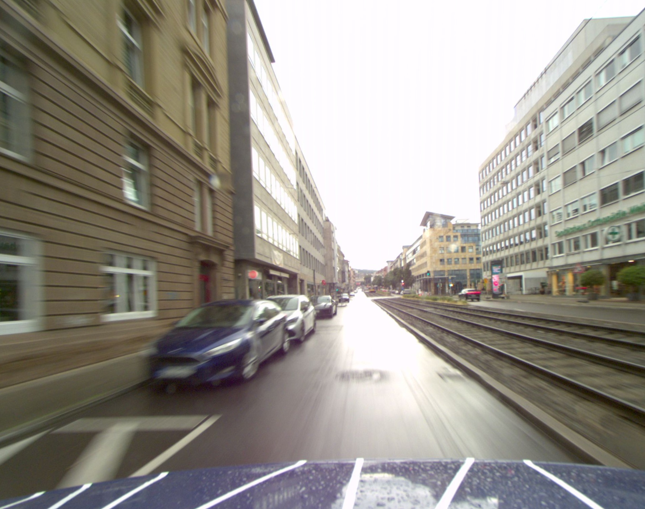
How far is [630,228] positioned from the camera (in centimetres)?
2657

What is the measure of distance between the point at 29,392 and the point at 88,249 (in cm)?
323

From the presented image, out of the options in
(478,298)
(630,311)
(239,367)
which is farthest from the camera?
(478,298)

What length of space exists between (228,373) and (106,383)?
9.06 feet

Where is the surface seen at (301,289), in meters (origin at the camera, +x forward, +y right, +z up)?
(32.99, -1.87, -3.60)

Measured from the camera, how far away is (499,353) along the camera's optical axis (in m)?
7.93

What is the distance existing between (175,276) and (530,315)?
16816 millimetres

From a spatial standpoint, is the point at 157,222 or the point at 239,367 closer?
the point at 239,367

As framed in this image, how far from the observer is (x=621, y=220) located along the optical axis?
2289 centimetres

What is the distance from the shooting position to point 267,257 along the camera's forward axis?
20.9 metres

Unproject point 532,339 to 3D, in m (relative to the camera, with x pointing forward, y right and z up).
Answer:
(9.15, 6.52, -2.58)

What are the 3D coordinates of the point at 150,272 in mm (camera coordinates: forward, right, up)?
(10293, -4969, -613)

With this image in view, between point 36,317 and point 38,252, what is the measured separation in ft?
4.04

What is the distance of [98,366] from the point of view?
25.6 feet

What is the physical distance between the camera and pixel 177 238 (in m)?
11.7

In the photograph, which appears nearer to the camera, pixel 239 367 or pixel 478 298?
pixel 239 367

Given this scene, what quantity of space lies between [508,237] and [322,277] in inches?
1376

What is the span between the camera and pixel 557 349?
7.35 m

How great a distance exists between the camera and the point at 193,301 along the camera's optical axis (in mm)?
12184

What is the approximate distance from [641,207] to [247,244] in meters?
26.9

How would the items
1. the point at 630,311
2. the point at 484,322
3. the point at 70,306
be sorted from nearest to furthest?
the point at 70,306, the point at 484,322, the point at 630,311

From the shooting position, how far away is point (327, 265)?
194ft
